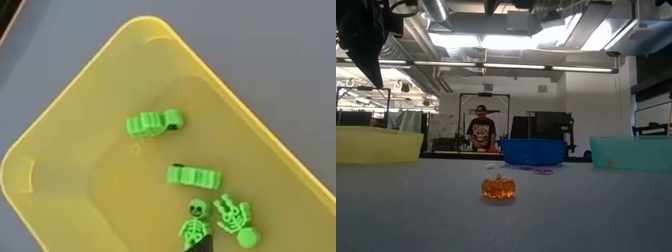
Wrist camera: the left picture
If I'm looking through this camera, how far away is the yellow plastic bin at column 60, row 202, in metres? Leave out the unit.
0.276
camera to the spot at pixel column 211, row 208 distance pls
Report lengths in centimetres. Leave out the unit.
26.8
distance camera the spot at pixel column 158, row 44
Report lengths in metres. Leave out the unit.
0.253
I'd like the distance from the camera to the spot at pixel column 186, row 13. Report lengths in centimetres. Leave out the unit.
30.5
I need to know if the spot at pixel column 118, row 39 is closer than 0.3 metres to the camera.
yep
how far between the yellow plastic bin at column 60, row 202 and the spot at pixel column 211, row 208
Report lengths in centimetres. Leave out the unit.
9.2
